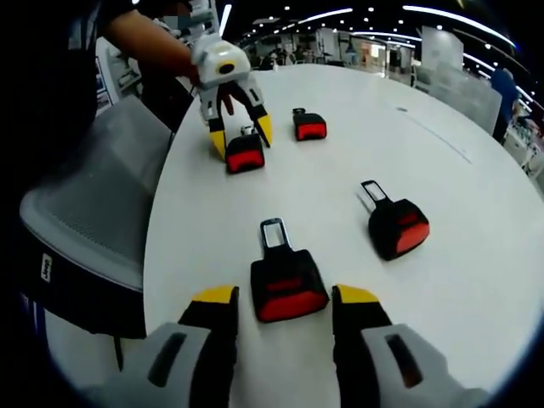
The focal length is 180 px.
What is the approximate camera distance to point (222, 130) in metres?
0.239

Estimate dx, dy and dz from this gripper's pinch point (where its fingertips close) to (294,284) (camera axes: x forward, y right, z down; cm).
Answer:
(-1.8, 0.6, -1.4)

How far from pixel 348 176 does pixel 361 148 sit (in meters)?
0.077

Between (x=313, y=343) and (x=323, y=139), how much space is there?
0.891 ft

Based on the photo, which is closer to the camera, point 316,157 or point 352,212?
point 352,212

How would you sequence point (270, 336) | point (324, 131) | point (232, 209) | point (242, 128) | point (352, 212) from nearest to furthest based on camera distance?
point (270, 336) → point (352, 212) → point (232, 209) → point (324, 131) → point (242, 128)

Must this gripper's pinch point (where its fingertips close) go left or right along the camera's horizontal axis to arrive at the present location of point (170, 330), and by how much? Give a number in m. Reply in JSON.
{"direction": "left", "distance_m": 0.049}

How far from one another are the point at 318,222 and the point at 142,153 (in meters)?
0.370

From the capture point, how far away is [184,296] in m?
0.134

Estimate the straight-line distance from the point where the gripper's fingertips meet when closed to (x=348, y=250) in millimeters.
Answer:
66

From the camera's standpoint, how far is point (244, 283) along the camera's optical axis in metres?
0.139

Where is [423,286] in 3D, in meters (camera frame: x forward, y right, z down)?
(0.108, 0.128, 0.068)

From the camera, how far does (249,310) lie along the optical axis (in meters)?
0.124

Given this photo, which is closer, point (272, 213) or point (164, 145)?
point (272, 213)

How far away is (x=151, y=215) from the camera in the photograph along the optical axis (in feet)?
0.691

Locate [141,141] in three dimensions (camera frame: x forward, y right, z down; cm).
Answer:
(29.2, -30.3, -14.9)

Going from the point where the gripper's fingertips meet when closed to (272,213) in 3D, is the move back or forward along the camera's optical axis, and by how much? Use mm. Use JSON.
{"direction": "forward", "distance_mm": 59}

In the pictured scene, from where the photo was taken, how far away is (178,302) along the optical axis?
131 millimetres

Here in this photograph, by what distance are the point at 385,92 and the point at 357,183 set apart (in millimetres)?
605

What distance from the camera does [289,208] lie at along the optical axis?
0.186 metres

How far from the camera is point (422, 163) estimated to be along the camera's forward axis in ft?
0.682

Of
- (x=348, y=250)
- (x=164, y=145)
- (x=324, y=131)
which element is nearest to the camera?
(x=348, y=250)

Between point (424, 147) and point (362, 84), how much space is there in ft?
1.759

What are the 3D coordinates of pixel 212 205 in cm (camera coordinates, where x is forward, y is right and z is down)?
(20.4, -7.9, -0.4)

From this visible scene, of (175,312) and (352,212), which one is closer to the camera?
(175,312)

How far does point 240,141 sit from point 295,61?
19.128 feet

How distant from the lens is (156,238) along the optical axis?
0.182 meters
